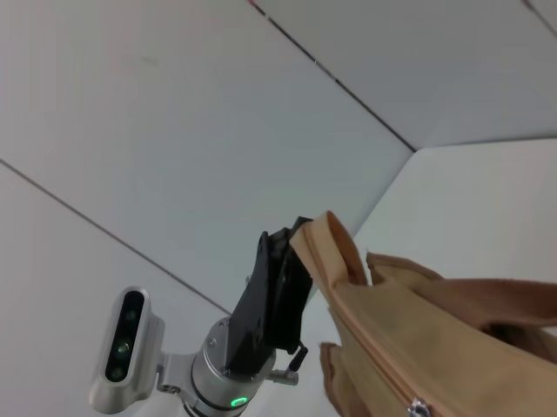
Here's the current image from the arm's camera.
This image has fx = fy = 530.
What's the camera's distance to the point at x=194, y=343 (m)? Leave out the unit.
0.831

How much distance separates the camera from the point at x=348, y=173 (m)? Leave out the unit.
0.878

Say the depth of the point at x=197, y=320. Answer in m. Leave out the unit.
0.829

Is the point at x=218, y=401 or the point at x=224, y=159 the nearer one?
point at x=218, y=401

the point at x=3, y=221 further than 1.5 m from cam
no

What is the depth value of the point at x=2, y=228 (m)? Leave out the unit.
0.735

